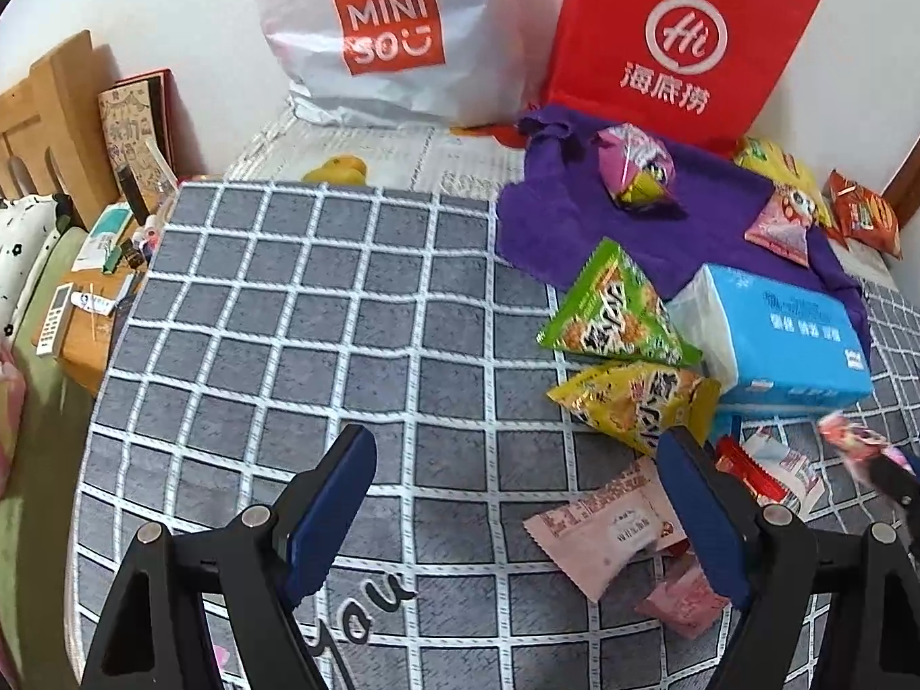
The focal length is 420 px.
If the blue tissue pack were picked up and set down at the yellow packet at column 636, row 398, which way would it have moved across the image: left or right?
Left

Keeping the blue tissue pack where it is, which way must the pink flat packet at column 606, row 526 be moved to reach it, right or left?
Right

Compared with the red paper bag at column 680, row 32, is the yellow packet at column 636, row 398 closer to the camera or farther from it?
Closer

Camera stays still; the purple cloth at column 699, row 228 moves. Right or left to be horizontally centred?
Left

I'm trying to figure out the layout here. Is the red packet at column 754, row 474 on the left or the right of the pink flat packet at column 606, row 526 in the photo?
Right

